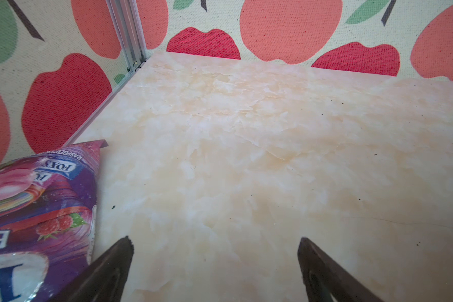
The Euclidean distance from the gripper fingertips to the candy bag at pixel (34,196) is 0.15 m.
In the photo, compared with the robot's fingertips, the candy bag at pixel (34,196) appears higher.
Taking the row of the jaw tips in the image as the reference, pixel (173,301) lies below it.
